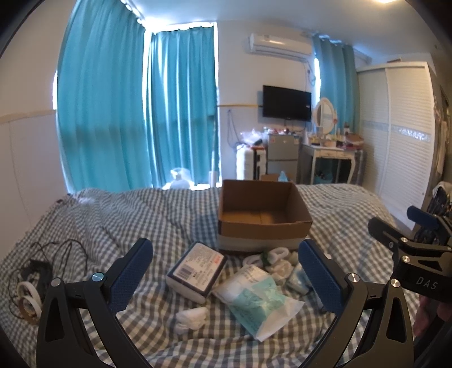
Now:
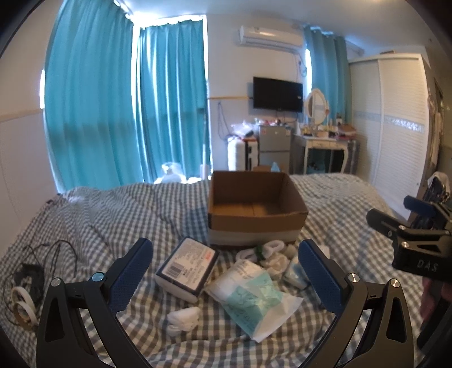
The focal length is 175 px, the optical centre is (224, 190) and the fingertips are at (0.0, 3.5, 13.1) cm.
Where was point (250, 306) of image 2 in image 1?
[255, 307]
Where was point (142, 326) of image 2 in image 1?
[151, 324]
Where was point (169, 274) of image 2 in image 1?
[180, 276]
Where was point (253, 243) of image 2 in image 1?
[260, 249]
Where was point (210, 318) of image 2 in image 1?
[217, 318]
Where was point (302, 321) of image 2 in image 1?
[303, 324]
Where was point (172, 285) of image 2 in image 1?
[182, 286]
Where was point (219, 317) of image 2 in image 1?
[225, 318]
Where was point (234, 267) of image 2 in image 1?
[241, 272]
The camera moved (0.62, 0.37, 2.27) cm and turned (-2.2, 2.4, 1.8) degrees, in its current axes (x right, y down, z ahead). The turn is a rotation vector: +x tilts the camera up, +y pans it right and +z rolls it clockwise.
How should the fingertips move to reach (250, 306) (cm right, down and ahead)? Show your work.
In image 1: (255, 307)
Lens distortion: too large to triangulate
Depth by eye ≈ 21.5 cm
Right of the camera ≈ 4.0 cm
Down from the camera ≈ 17.0 cm
Offset = (right, down, depth) − fingertips = (4.0, 17.0, 21.5) − (0.0, 3.5, 13.1) = (4.0, 13.5, 8.4) cm
Would closing now pinch that exact spot? no
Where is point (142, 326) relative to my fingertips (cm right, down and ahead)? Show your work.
In image 1: (151, 324)
Lens distortion: too large to triangulate
Depth by eye ≈ 20.0 cm
Right of the camera ≈ -13.6 cm
Down from the camera ≈ 22.6 cm
Offset = (right, down, depth) − fingertips = (-13.6, 22.6, 20.0) − (0.0, 3.5, 13.1) = (-13.6, 19.1, 6.9) cm
Would closing now pinch that exact spot? no
